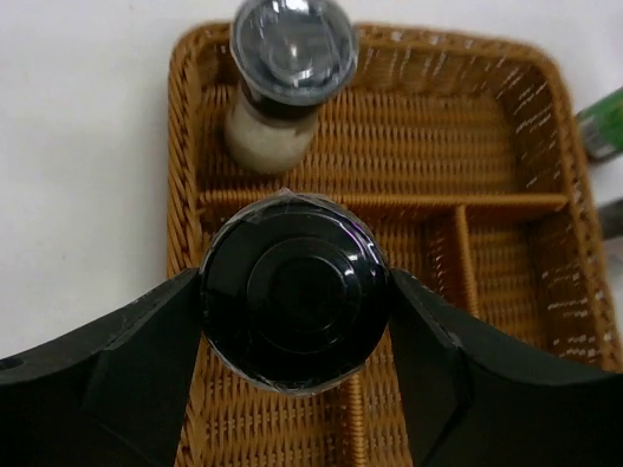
Q1. quick q: the dark shiny cap seen at (x=292, y=38) farther from cam than the black-capped bottle seen at (x=292, y=286)? Return a boolean.
A1. True

Q2. Need the farther of the surface at (x=90, y=280) and the wicker tray seen at (x=507, y=151) from the camera.
A2. The wicker tray seen at (x=507, y=151).

Q3. Who's closer to the camera, the surface at (x=228, y=25) or the surface at (x=591, y=166)?
A3. The surface at (x=228, y=25).

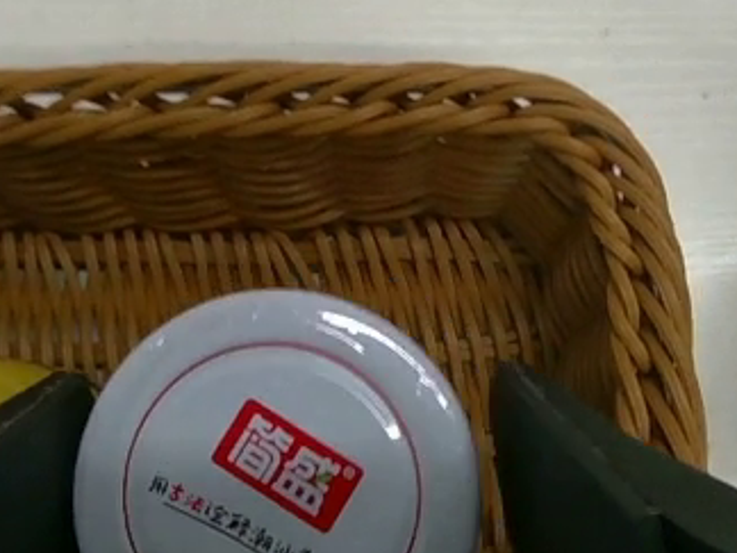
Q4. quick q: the surface at (x=415, y=144) farther from cam than the grey-white capped jar seen at (x=276, y=504)? Return a boolean.
A4. True

Q5. Need the farther of the surface at (x=456, y=444) and the surface at (x=576, y=246) from the camera.
A5. The surface at (x=576, y=246).

Q6. Who's closer to the camera, the surface at (x=628, y=60) or the surface at (x=180, y=440)?
A6. The surface at (x=180, y=440).

